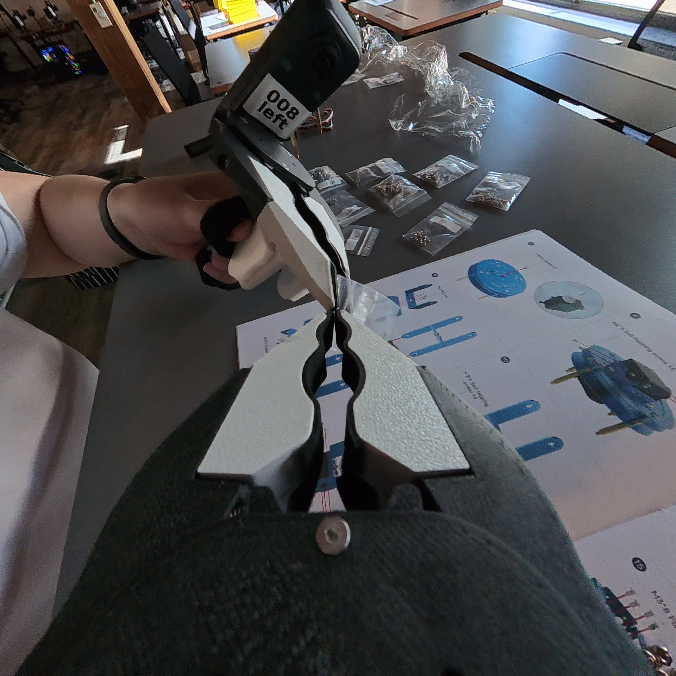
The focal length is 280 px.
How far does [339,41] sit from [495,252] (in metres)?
0.19

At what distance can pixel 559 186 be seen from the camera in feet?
0.93

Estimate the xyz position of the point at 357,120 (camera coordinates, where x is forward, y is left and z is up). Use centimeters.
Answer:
(42.8, -2.9, 32.9)

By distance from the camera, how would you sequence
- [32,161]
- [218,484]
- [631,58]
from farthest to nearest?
[32,161] → [631,58] → [218,484]

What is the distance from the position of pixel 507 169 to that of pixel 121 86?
3792 millimetres

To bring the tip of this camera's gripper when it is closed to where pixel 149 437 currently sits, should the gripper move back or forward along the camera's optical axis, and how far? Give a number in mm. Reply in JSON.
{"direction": "forward", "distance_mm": 53}

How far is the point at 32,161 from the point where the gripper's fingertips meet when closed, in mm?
5555

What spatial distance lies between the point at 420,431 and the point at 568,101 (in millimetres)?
532

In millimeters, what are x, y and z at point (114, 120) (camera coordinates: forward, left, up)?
(3915, 3084, 3006)

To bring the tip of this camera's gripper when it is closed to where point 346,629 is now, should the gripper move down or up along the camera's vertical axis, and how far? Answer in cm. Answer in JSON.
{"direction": "down", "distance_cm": 5.5}

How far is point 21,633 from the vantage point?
16.9 centimetres

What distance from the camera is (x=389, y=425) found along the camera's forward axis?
0.07 metres

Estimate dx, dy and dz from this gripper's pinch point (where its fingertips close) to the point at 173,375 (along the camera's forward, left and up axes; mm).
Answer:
(79, 134, -44)

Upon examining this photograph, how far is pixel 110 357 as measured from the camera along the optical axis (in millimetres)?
253

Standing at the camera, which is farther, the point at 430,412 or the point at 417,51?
the point at 417,51

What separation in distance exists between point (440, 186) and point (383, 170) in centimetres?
7.4

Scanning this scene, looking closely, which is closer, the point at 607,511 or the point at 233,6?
the point at 607,511

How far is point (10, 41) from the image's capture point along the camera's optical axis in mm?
4424

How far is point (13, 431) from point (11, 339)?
0.08 meters

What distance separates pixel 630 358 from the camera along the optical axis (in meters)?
0.17

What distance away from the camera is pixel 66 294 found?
196.8cm

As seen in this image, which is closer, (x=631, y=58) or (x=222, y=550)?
(x=222, y=550)

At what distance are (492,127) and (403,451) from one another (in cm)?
45.4

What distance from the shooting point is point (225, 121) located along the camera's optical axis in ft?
0.58

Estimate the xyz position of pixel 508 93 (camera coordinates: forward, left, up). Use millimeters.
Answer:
(402, -242, 346)

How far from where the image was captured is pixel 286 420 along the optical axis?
0.08m

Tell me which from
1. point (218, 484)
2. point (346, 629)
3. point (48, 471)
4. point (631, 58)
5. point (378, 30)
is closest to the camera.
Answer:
point (346, 629)
